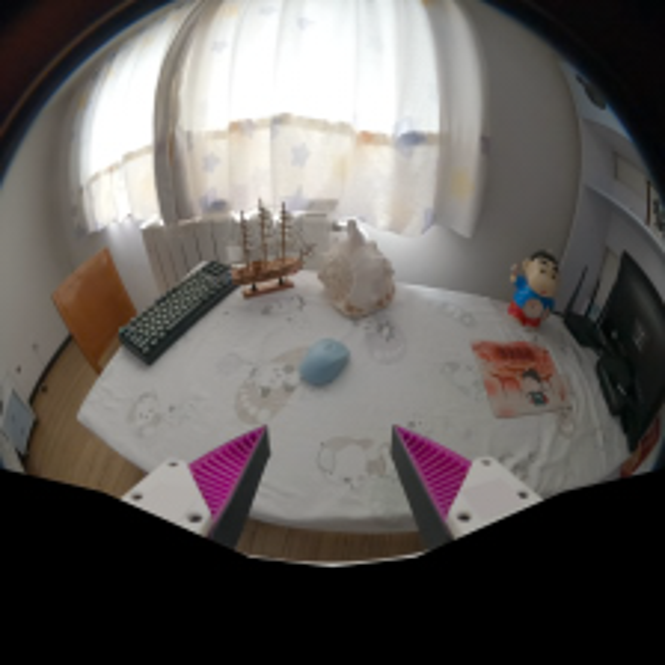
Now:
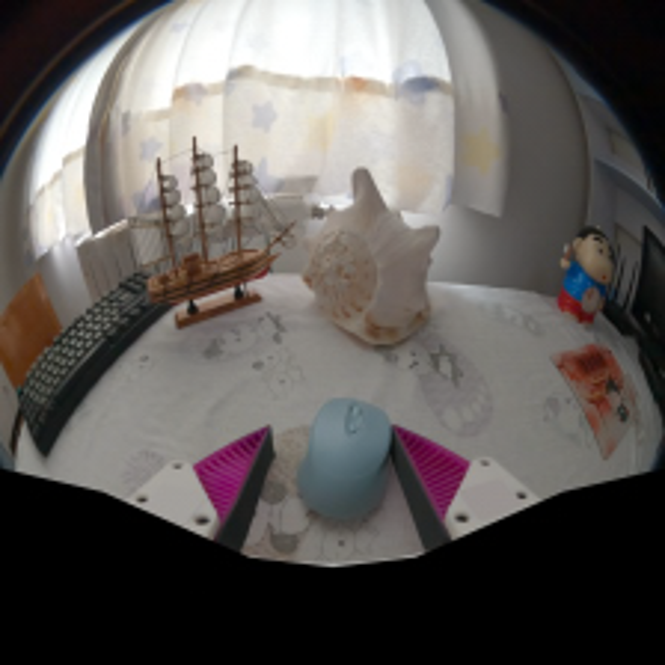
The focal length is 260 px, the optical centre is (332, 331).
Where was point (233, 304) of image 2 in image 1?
[277, 287]
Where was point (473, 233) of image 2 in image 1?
[453, 247]
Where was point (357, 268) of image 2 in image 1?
[344, 276]
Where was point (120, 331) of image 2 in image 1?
[210, 297]
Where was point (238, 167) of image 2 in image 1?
[285, 214]
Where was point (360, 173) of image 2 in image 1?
[351, 222]
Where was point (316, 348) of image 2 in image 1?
[319, 315]
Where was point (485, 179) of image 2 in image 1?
[461, 208]
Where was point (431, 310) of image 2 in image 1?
[392, 301]
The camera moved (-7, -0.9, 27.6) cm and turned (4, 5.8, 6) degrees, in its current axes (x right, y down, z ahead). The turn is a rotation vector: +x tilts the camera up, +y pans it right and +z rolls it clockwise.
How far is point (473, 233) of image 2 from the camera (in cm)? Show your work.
Match in image 1: (453, 247)
Lens distortion: too large to triangulate
Depth by eye ≈ 58.8 cm
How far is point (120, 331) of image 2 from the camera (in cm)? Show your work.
Match in image 1: (210, 297)
Lens distortion: too large to triangulate
Depth by eye ≈ 24.8 cm
